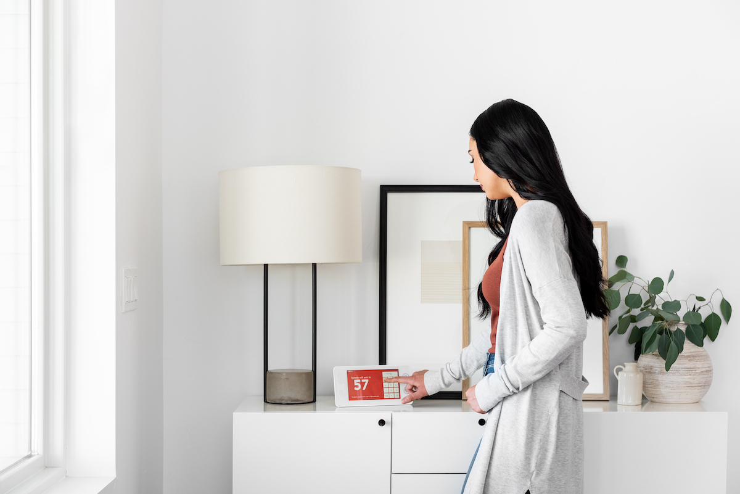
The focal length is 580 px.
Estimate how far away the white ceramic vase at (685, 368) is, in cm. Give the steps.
Opposite edges: (637, 369), (712, 369)
Actual span ≈ 22.4 cm
Span in pixels = 712 - 637 = 75 px
Distance from the camera = focal length · actual span / span in pixels = 580 · 22.4 / 75 = 173.2 cm
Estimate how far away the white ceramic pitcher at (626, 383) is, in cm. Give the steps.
Opposite edges: (627, 362), (632, 405)
Actual span ≈ 12.8 cm
Span in pixels = √((632 - 627)² + (405 - 362)²) = 43 px
Distance from the camera = focal length · actual span / span in pixels = 580 · 12.8 / 43 = 172.7 cm
